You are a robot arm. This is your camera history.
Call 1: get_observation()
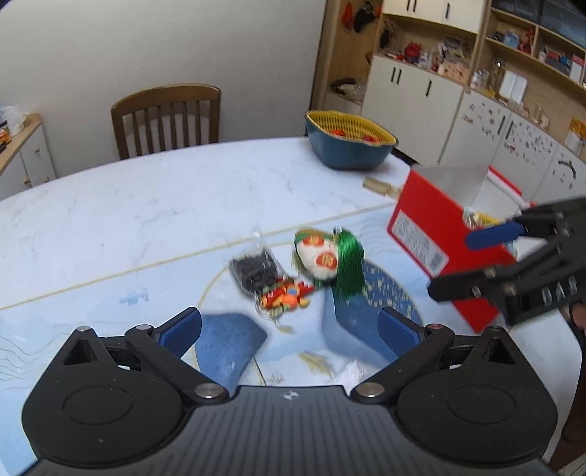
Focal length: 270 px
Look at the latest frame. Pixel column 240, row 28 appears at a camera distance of 0.89 metres.
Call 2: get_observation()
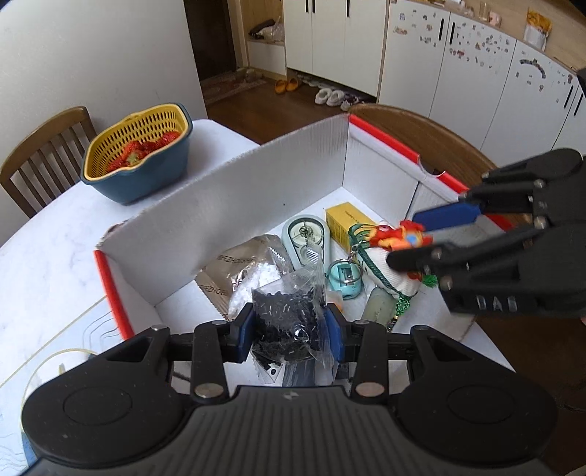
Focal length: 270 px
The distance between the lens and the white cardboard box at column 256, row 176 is 0.25 metres.
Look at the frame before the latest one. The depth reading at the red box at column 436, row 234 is 0.32 metres.
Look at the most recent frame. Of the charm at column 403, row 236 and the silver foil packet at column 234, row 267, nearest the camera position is the charm.
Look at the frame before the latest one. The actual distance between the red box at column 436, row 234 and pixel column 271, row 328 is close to 0.23 metres.
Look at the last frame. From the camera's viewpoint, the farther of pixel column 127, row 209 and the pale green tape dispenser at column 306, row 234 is pixel column 127, row 209.
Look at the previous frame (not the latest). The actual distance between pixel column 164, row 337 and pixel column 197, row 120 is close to 1.15 metres.
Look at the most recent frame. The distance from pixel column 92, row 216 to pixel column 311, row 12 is 2.20 metres.
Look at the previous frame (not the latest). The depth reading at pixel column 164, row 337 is 0.09 metres.
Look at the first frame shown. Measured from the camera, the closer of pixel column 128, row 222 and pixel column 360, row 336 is pixel column 360, row 336.
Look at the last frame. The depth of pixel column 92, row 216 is 0.35 metres.
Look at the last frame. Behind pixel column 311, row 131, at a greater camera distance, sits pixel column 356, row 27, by 1.17 metres.
